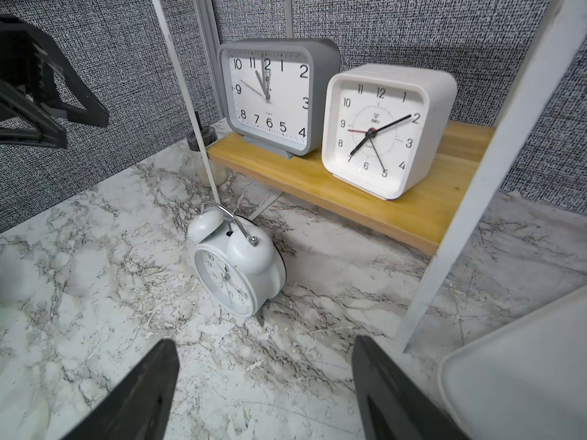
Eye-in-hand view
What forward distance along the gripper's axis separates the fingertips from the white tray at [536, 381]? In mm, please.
86 mm
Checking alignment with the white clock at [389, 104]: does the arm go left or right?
Right
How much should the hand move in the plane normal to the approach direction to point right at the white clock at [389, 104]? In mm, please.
93 mm right, 73 mm up
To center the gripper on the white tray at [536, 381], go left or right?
Right
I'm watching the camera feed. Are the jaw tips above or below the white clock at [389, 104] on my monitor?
Below
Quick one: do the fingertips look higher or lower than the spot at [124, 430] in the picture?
Higher
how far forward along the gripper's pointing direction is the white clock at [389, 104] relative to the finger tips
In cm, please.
14.0 cm
